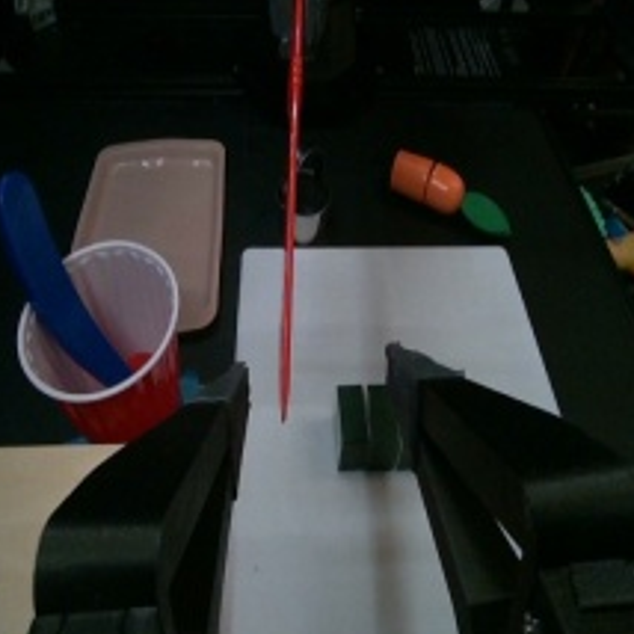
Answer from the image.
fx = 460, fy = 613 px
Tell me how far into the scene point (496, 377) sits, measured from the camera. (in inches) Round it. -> roughly 17 inches
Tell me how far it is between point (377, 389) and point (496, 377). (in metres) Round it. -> roughly 0.14 metres
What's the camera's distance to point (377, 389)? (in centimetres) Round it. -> roughly 36 centimetres
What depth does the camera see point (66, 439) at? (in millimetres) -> roughly 389 millimetres
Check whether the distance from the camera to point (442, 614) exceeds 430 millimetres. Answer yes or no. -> no
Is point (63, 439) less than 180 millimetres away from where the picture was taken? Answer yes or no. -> no
